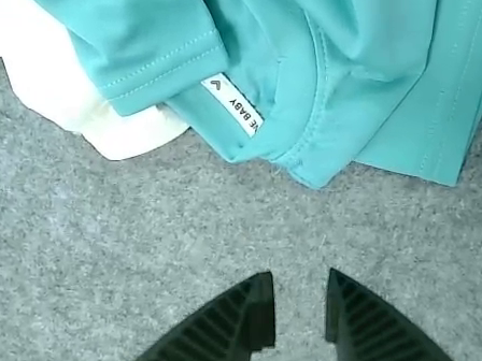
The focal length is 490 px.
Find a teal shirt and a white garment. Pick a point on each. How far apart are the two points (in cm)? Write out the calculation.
Teal shirt: pixel (368, 42), depth ≈ 19.5 cm
White garment: pixel (122, 134), depth ≈ 23.2 cm
Offset across the image ≈ 11.7 cm
Depth offset = 23.2 - 19.5 = 3.7 cm
Distance = √(offset across the image² + depth offset²) = √(11.7² + 3.7²) = 12.3 cm
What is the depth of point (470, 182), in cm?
22.8
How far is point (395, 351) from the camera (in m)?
0.097
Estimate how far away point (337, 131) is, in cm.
22.1
